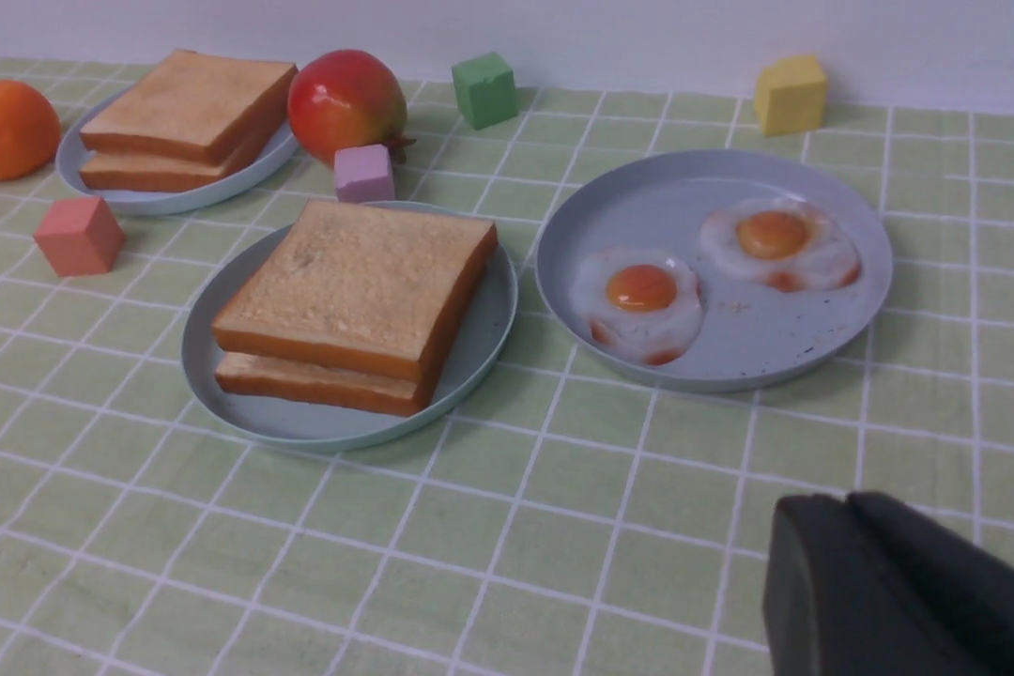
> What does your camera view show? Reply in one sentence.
Plates of bread slices and fried eggs sit on a green checked surface, along with round fruit and small coloured blocks.
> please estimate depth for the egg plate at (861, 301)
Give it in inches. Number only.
17.5
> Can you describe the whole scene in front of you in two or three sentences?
Three plates rest on a green surface with a grid of pale lines, two holding stacked bread slices and one holding two fried eggs. Around them are a red and yellow fruit, an orange round fruit and small blocks in green, yellow, pink and red. A pale wall runs along the back, and a dark part, likely of my gripper, shows at the lower right.
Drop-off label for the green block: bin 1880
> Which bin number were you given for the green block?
The green block should go in bin 1880.
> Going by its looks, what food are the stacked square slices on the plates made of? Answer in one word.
Bread
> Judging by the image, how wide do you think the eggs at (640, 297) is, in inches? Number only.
2.8
